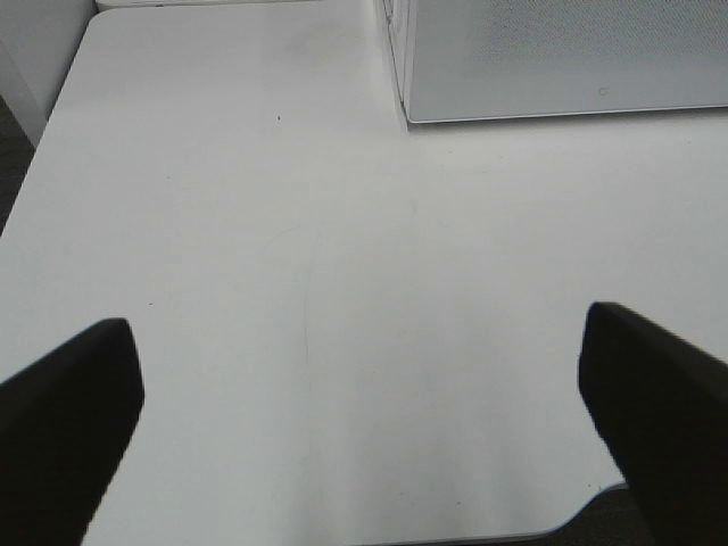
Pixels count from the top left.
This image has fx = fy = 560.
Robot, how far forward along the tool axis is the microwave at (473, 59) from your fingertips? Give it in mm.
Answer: 398 millimeters from the fingertips.
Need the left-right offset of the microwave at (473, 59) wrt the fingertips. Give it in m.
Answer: Close to 0.100 meters right.
